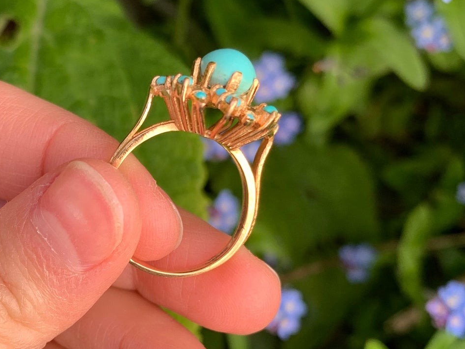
[request] What's the biggest dimension of the cluster ring setting? Give it in cm.
[reply] 2.7 cm
[request] Tell me the distance from the viewpoint to the cluster ring setting. Give it in cm.
[reply] 14.5 cm
[request] In the real world, how wide is the ring shank? Give it in cm.
[reply] 2.1 cm
[request] What's the range from the camera to the ring shank? Give it in cm.
[reply] 15.2 cm
[request] Can you estimate how wide the cluster ring setting actually is? Give it in cm.
[reply] 1.9 cm
